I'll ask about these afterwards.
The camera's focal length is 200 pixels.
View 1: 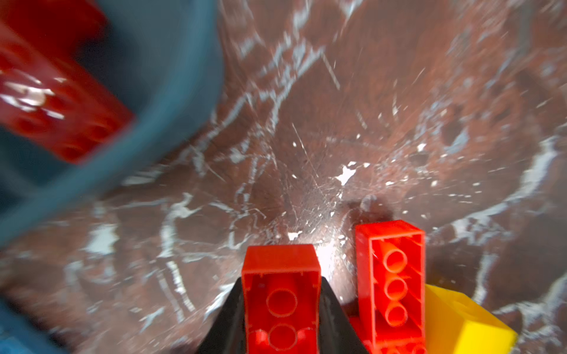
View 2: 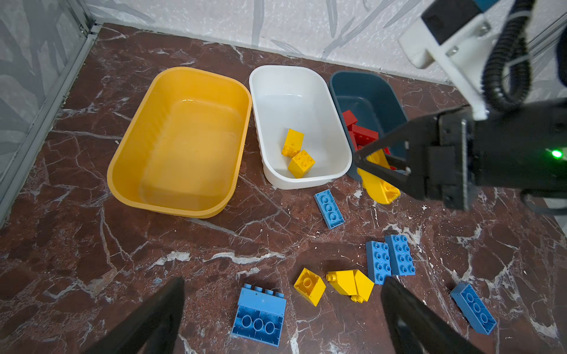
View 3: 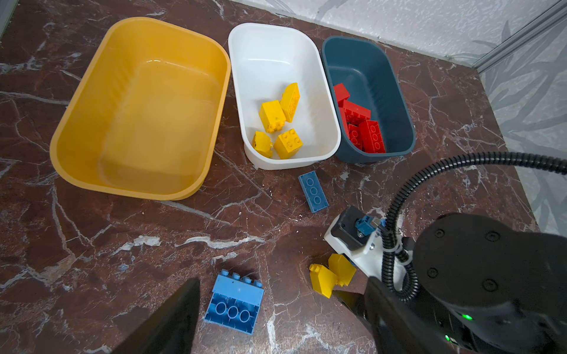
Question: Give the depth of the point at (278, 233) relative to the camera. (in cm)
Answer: 32.1 cm.

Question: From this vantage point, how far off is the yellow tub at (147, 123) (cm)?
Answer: 30.7 cm.

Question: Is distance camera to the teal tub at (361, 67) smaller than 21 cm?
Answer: No.

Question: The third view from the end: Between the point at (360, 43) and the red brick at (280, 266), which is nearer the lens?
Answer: The red brick at (280, 266).

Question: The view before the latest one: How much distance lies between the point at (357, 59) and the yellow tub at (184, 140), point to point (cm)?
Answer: 55.0 cm.

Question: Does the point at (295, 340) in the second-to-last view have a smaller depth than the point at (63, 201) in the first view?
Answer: No.

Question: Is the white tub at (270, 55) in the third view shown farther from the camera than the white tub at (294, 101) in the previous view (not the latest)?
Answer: No.

